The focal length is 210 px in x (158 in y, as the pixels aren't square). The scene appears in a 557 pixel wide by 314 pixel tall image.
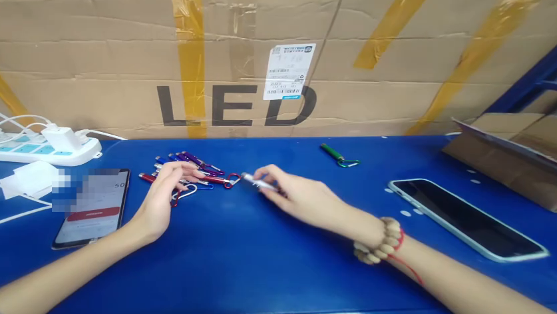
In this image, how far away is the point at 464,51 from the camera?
48.1cm

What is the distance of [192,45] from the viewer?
311 millimetres

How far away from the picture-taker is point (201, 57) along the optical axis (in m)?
0.33

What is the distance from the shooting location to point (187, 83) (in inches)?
14.30

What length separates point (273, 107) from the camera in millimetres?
463

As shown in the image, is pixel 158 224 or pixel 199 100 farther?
pixel 199 100

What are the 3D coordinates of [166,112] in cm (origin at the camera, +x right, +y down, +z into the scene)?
(-23.3, -12.6, 39.9)

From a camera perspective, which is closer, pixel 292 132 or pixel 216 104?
pixel 216 104

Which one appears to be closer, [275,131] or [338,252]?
[338,252]

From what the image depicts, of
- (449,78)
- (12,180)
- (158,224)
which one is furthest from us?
(449,78)

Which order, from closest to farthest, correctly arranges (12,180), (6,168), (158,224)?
(158,224), (12,180), (6,168)

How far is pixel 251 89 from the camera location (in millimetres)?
414

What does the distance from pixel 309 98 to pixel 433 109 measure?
292mm

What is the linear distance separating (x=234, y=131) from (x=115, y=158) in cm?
30.3

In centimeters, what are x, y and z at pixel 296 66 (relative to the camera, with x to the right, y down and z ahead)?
(3.1, -22.0, 40.0)

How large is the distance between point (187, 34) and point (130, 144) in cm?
32.7

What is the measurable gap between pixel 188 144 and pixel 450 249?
1.532ft

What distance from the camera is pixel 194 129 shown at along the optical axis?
17.84 inches

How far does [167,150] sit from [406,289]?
462mm

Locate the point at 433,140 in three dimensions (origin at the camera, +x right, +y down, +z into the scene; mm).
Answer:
(348, -60, 646)

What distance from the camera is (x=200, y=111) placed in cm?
41.7

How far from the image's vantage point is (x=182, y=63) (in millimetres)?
329

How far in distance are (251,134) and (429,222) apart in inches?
13.37
